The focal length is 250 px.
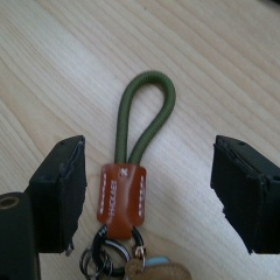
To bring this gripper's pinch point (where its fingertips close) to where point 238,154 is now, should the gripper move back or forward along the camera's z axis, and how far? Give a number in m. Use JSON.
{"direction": "back", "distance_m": 0.026}

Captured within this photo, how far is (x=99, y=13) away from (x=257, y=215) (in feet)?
0.564

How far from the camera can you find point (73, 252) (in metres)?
0.138

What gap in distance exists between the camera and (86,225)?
142 mm

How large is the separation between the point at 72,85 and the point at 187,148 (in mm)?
85

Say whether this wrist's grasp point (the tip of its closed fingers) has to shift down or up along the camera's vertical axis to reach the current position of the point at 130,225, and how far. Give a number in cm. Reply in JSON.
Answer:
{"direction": "down", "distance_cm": 3.9}

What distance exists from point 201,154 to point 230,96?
0.148 ft

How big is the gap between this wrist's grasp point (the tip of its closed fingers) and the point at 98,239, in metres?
0.056

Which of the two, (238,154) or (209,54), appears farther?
(209,54)

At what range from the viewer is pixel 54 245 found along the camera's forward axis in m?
0.072

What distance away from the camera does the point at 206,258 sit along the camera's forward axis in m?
0.140

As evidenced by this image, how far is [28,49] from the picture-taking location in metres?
0.174

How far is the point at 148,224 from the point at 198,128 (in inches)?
2.59

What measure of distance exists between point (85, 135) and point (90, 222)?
0.052m

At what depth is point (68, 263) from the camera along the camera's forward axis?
13.6 centimetres

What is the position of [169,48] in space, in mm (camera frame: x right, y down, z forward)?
(21, -64, 178)

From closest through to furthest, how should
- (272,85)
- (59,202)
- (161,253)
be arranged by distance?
(59,202)
(161,253)
(272,85)

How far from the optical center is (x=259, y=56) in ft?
0.585

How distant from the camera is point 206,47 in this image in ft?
0.588

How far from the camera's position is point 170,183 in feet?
0.495

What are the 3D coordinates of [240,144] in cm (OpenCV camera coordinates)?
(3.7, 0.1, 9.4)

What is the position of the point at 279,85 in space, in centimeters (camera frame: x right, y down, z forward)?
(9.2, -3.6, 17.2)

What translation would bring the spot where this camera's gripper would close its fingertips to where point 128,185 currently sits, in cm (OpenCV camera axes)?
(-1.0, 1.8, 2.5)

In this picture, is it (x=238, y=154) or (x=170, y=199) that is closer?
(x=238, y=154)

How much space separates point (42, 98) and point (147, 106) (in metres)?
0.069

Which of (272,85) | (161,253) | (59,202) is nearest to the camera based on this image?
(59,202)

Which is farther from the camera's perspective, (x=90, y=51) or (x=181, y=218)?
(x=90, y=51)
